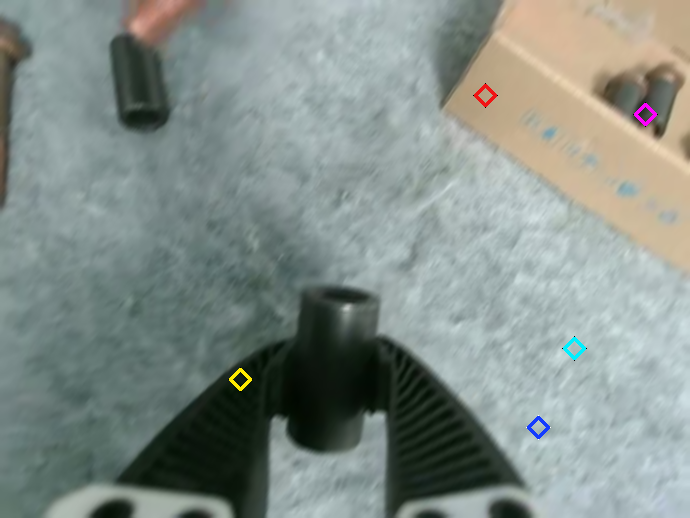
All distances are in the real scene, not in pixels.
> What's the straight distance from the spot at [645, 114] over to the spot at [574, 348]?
135 mm
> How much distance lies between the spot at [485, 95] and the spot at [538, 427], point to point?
142 mm
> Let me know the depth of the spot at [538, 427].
194 mm
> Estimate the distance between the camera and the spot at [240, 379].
108 mm
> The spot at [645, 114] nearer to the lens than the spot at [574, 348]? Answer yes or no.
no
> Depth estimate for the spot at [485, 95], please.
215 mm
